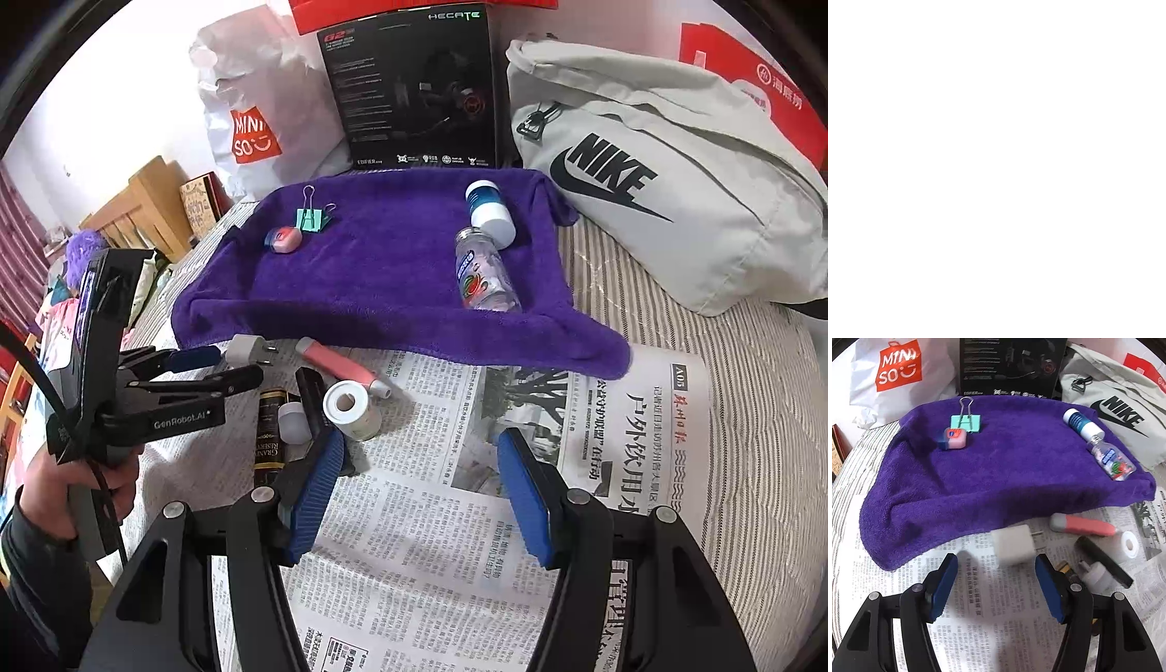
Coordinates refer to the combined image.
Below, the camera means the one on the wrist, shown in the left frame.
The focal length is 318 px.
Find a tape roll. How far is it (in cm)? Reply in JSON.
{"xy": [352, 408], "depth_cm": 17.9}
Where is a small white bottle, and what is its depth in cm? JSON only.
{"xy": [294, 421], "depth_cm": 19.0}
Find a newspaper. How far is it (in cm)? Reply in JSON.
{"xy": [440, 517], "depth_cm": 16.4}
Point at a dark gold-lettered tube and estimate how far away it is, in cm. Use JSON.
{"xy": [270, 440], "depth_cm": 19.3}
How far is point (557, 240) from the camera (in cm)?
22.5
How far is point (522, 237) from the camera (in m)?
0.272
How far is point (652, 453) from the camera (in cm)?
15.5
